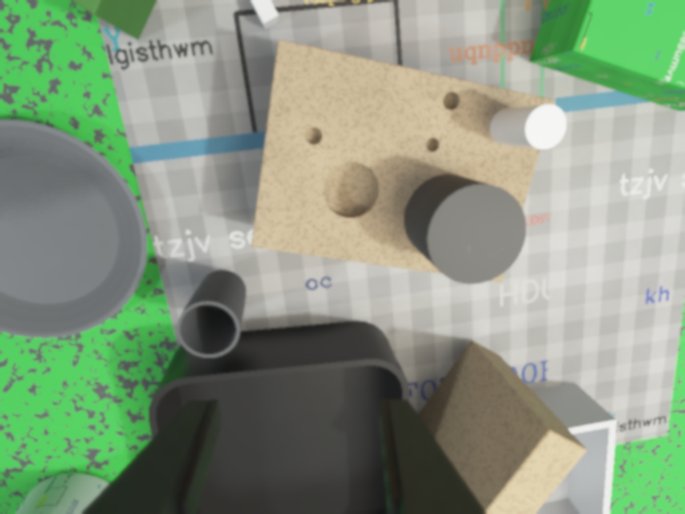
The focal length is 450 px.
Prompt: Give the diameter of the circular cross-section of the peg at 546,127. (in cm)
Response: Approx. 2.0 cm.

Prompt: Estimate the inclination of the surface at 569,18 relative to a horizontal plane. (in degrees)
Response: Approx. 90°.

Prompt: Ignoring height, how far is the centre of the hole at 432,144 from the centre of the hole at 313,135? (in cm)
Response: Approx. 6.5 cm.

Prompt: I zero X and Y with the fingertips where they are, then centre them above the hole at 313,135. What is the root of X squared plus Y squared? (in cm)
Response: Approx. 6.7 cm.

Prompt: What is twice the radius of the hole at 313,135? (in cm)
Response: Approx. 0.9 cm.

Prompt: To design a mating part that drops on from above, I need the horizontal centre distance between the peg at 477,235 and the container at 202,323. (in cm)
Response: Approx. 14.7 cm.

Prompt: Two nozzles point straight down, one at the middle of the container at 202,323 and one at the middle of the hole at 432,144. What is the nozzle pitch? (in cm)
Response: Approx. 16.0 cm.

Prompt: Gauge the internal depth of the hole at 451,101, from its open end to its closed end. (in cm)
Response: Approx. 0.8 cm.

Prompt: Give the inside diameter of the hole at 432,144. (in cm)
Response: Approx. 0.8 cm.

